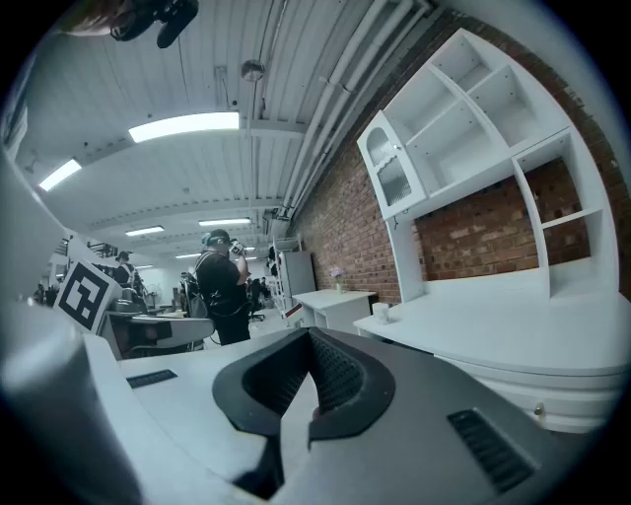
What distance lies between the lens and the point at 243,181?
96.64 inches

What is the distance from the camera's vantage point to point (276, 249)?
3.076 meters

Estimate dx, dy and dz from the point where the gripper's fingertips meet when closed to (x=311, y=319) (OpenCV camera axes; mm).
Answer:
(-21, 803, 1784)

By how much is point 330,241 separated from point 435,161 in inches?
63.37

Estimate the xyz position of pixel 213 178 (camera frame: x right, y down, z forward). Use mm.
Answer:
(-1724, -1325, 2143)

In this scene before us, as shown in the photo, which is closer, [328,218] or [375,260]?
[375,260]

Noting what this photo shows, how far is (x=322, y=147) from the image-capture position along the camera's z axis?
5.533ft

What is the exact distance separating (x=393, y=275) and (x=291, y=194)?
2.318m

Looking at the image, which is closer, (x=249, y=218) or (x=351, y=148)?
(x=351, y=148)

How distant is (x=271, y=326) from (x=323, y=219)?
7.999 feet

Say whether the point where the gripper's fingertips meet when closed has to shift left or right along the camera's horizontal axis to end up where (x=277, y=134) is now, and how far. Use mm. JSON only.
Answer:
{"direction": "left", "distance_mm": 415}

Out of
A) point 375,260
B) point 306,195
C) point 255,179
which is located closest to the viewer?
point 375,260

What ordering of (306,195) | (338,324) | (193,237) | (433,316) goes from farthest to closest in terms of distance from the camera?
(193,237), (306,195), (338,324), (433,316)

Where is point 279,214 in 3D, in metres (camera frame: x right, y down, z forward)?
(-0.777, -0.925, 3.346)

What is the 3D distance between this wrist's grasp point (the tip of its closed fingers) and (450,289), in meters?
0.988

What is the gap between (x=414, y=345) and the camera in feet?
1.183

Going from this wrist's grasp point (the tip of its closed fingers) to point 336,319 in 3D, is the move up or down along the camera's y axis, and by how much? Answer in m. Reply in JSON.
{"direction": "down", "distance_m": 0.489}

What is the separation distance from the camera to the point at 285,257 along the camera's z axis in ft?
8.631

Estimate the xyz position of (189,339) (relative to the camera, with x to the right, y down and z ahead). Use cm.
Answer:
(-14.4, 9.9, 13.1)

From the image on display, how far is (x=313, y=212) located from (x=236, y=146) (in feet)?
5.331

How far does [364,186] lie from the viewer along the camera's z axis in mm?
1371

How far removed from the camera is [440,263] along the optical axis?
2.593 feet

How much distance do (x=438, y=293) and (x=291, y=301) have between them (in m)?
2.216

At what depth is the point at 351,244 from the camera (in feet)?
5.547

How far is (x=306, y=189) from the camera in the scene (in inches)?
96.48

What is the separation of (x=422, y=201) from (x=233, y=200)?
10.930 ft

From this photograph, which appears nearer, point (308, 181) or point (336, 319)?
point (336, 319)
